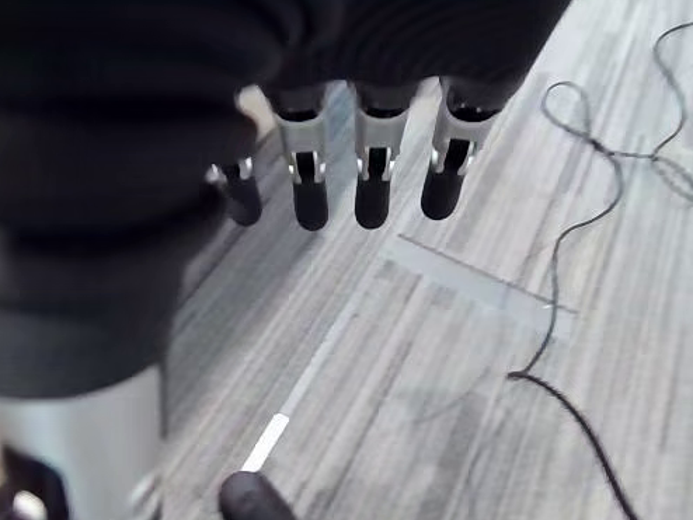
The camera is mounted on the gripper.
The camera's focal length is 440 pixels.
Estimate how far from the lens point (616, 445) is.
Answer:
I'd estimate 0.546 metres.
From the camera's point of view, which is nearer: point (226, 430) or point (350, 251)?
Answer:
It looks like point (226, 430) is nearer.
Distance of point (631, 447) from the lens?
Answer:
Around 0.544 metres.
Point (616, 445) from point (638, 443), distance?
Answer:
My estimate is 0.031 metres.
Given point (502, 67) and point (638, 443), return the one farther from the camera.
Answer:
Point (638, 443) is the more distant one.
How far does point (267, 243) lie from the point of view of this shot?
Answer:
It's roughly 0.707 metres from the lens.
